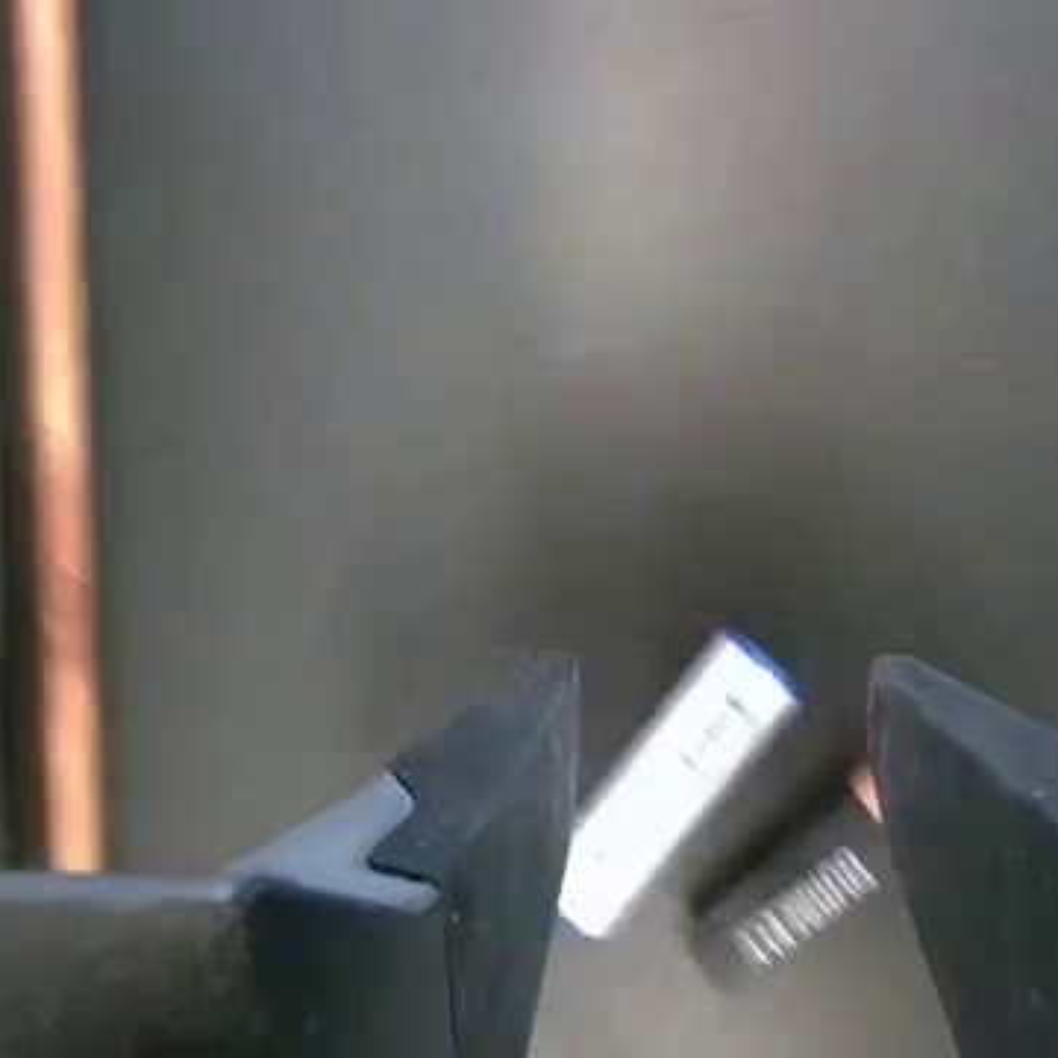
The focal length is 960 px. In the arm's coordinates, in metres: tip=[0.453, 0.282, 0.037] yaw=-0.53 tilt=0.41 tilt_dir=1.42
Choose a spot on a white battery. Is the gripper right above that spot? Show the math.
White battery: pixel (727, 709)
Where the gripper would land: (741, 678)
Gap right in the image ≈ -0.002 m
Gap up in the image ≈ -0.005 m
Image right, in the arm's axes = (cos(yaw), sin(yaw)) = (cos(-0.53), sin(-0.53)) = (0.863, -0.506)
Image up, in the arm's axes = (-sin(yaw), cos(yaw)) = (0.506, 0.863)
Move = gap right × image right + gap up × image up = -0.002 × (0.863, -0.506) + (-0.005) × (0.506, 0.863) = (-0.004, -0.003) m
Goal = tip + move = (0.453, 0.282) + (-0.004, -0.003) = (0.449, 0.279) m
Length of the move = √((-0.004)² + (-0.003)²) = 0.005 m
Lined up (within 0.02 m)? 0.005 < 0.02, so yes
